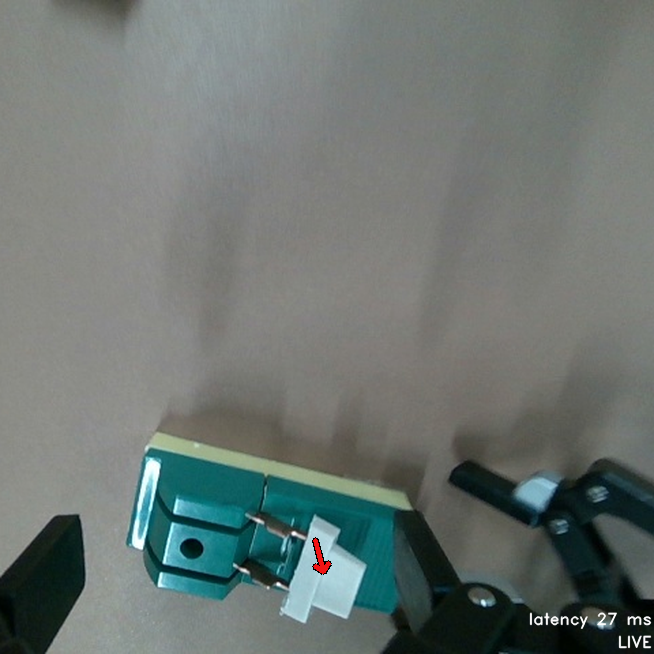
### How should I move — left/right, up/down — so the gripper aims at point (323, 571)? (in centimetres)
right by 3.0; down by 3.5

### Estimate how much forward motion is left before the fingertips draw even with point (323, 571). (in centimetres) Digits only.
2.9

